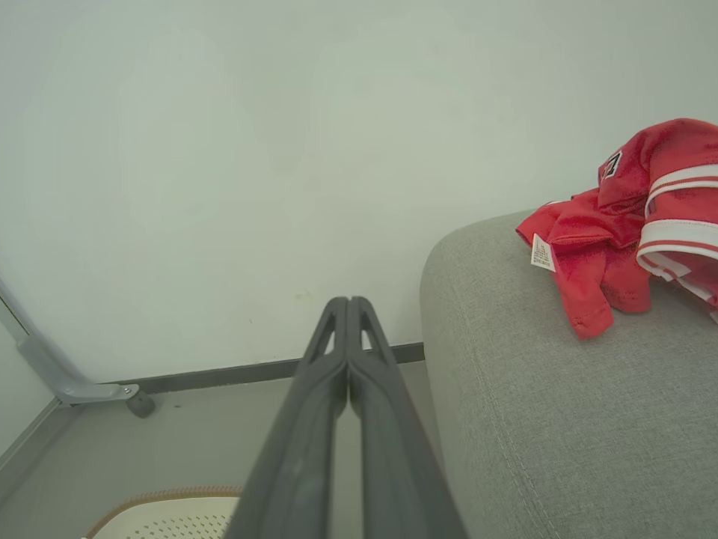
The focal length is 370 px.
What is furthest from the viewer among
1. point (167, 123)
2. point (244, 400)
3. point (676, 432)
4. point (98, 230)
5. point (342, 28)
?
point (244, 400)

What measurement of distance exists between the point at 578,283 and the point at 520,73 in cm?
37.9

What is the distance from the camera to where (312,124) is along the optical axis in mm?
589

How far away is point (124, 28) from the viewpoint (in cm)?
54.1

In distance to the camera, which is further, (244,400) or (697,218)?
(244,400)

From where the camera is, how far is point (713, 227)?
238mm

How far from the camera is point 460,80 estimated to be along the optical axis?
54.6 centimetres

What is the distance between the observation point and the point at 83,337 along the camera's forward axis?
0.83m

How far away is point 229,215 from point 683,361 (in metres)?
0.65

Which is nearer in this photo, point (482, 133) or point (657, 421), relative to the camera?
point (657, 421)

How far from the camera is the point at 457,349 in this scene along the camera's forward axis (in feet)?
1.24

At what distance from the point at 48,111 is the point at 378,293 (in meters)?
0.64

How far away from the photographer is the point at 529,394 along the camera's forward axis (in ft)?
0.92

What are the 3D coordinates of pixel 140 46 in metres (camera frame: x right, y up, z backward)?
(-0.318, 0.324, -0.552)

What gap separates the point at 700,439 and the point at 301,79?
59.9 centimetres

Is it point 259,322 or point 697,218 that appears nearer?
point 697,218

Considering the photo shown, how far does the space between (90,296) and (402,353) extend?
2.217 ft

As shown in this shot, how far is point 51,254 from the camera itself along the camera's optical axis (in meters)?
0.73

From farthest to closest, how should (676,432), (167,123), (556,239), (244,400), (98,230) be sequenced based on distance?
(244,400), (98,230), (167,123), (556,239), (676,432)

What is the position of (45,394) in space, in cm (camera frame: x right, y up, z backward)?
(-73.5, -29.3, -82.8)

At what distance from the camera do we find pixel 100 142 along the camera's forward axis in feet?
2.04

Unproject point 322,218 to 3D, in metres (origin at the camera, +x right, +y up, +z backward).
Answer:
(-0.064, 0.090, -0.661)

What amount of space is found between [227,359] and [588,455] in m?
0.77
